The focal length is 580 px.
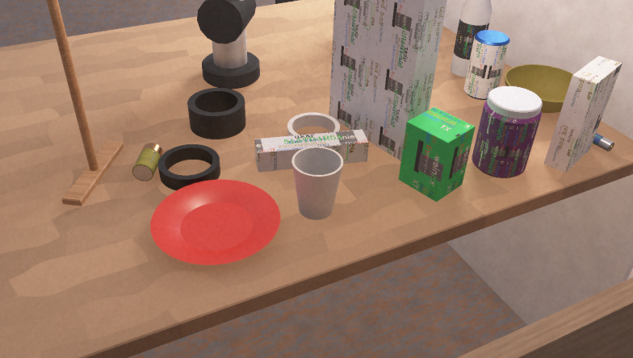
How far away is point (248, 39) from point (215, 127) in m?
0.428

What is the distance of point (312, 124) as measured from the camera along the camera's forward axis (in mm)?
1063

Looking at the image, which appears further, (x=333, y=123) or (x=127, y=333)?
(x=333, y=123)

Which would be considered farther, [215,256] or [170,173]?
[170,173]

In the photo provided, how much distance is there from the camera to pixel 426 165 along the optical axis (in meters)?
0.882

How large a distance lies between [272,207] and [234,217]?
5.7cm

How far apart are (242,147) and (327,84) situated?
279 mm

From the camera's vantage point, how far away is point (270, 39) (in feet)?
4.461

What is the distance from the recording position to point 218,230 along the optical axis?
829 millimetres

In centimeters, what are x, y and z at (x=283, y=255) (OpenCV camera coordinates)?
(-4.5, 10.5, 79.9)

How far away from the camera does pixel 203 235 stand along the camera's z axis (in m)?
0.819

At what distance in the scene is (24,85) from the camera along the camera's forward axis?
1.154 metres

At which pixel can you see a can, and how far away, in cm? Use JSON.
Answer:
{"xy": [486, 63], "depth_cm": 110.9}

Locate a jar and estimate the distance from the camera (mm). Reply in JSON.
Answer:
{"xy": [506, 131], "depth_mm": 896}

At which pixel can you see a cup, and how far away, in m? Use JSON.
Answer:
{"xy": [316, 186], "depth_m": 0.810}

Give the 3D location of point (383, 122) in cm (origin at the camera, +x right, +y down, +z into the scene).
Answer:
(11.3, -9.4, 97.9)

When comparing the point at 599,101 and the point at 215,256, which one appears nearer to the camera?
the point at 215,256

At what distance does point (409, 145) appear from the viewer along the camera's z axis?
2.925 feet

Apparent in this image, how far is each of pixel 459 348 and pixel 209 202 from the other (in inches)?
35.76

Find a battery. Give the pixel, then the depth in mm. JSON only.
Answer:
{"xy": [147, 162], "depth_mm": 908}

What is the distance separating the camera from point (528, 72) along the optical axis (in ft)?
3.898
